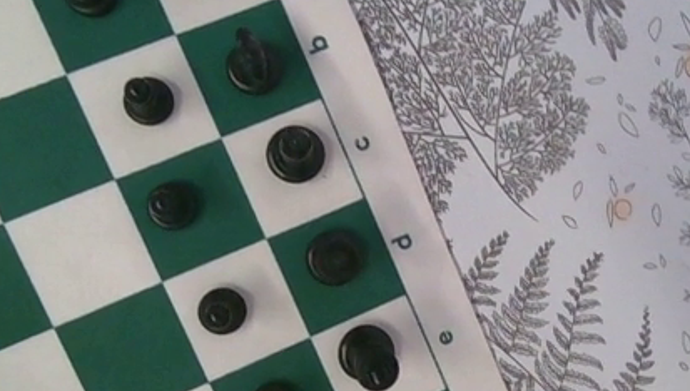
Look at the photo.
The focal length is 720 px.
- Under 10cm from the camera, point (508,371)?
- no
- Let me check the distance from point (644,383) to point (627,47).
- 12.8cm
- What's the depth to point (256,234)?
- 25.0cm
